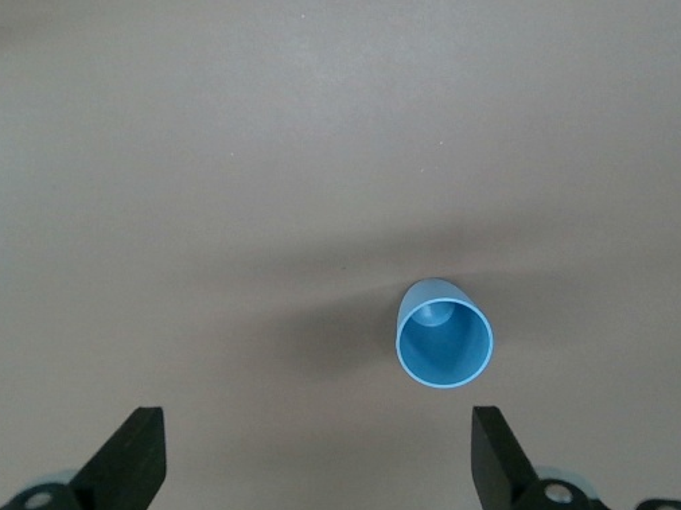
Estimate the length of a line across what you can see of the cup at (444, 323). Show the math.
Physical size ~ 9.8 cm
Endpoints: (444, 280), (444, 388)
Size in the image = 388 - 280 = 108 px
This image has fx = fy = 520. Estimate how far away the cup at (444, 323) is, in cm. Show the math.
Depth = focal length * physical size / size in the image = 520 * 9.8 / 108 = 47.2 cm
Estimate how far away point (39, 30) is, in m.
0.49
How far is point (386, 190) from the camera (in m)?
0.50
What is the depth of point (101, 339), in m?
0.54
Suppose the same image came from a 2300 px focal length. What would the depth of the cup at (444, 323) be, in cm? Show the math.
Depth = focal length * physical size / size in the image = 2300 * 9.8 / 108 = 208.7 cm
